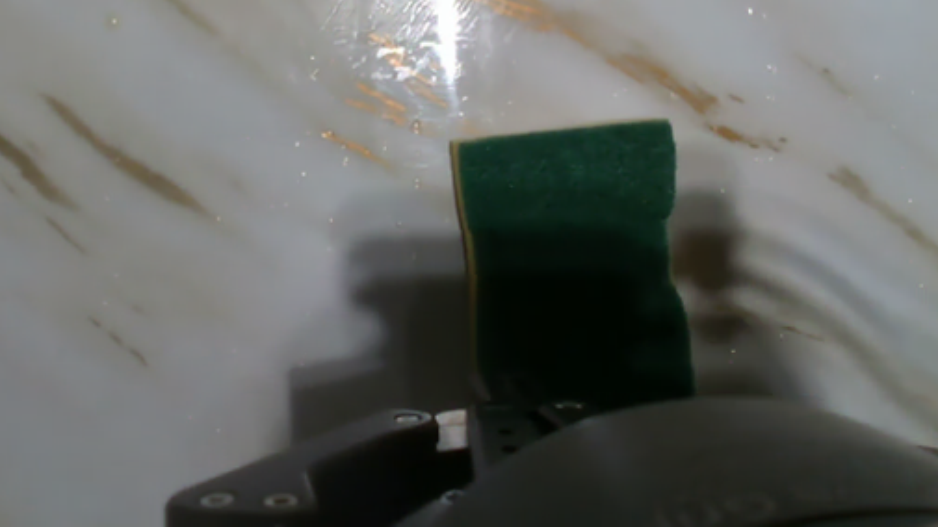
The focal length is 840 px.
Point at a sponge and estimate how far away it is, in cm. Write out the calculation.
Position in the image: (565, 192)
Edges: (470, 282), (670, 261)
Span in pixels = sqrt((670 - 470)**2 + (282 - 261)**2) = 201 px
Physical span ~ 6.3 cm
Distance from the camera = focal length * physical span / span in pixels = 840 * 6.3 / 201 = 26.3 cm
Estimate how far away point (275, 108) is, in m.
0.311
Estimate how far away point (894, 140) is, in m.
0.302
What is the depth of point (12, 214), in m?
0.318
